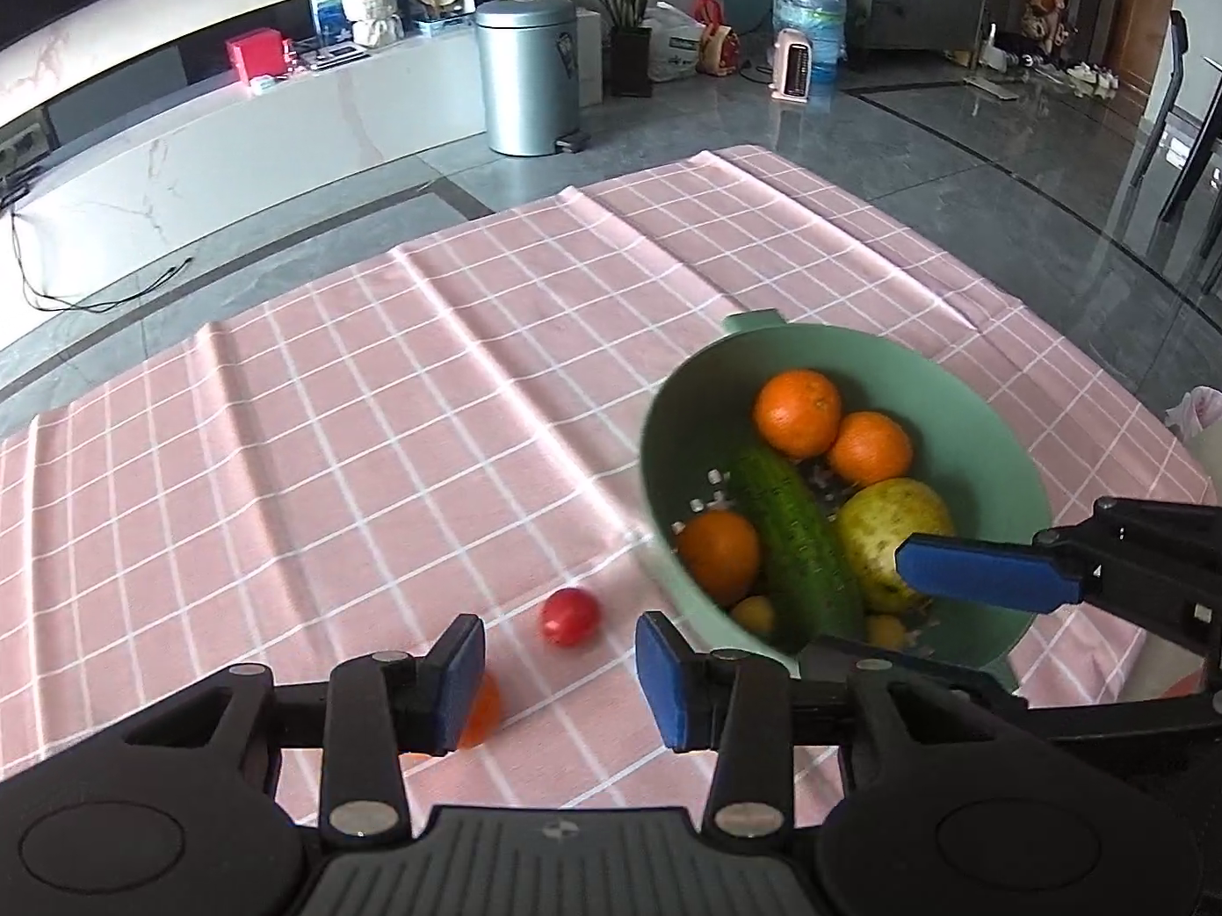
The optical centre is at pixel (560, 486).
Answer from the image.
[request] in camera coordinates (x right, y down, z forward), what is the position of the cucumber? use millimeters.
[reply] (102, 28, 265)
